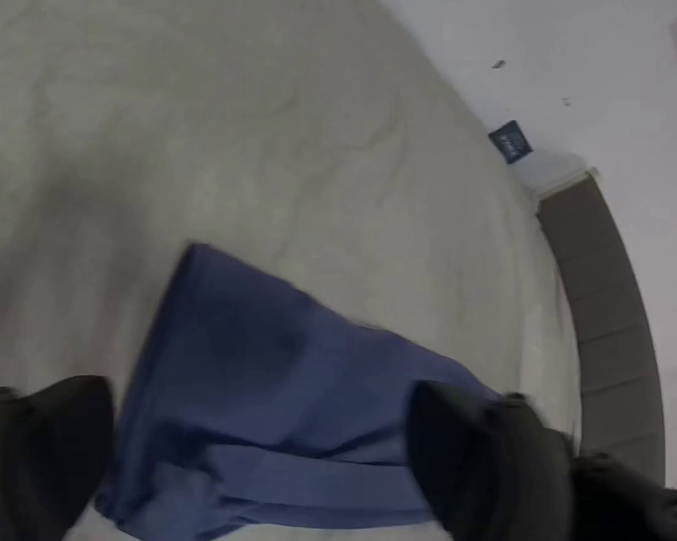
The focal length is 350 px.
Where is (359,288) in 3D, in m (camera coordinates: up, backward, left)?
(-0.015, -0.284, -0.017)

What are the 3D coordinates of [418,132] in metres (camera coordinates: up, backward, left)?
(0.206, -0.506, -0.129)

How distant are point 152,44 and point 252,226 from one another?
15.3cm

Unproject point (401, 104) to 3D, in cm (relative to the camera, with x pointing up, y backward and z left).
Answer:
(25.1, -49.8, -10.6)

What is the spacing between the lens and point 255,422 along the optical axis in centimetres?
17.7

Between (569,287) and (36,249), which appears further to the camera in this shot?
(569,287)

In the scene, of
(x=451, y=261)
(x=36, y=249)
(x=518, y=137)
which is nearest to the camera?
(x=36, y=249)

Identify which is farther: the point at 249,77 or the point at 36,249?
the point at 249,77

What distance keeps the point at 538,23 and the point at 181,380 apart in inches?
50.48

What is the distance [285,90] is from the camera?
0.936 feet

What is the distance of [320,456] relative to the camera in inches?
8.15

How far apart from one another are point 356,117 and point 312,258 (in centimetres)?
20.1

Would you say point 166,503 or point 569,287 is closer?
point 166,503

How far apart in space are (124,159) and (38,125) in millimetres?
52

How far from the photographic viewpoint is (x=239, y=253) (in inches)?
8.04

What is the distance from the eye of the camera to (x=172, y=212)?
0.176 metres

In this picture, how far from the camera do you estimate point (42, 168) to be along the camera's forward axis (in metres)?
0.122

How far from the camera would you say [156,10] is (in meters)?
0.194

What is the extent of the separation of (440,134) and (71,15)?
588 mm

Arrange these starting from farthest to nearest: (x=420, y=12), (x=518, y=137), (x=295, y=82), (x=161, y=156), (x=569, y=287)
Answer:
(x=518, y=137) → (x=569, y=287) → (x=420, y=12) → (x=295, y=82) → (x=161, y=156)

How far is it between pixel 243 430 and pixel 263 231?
123 mm

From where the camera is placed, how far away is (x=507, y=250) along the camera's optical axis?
27.38 inches

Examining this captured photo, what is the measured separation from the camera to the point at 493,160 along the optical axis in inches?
37.43
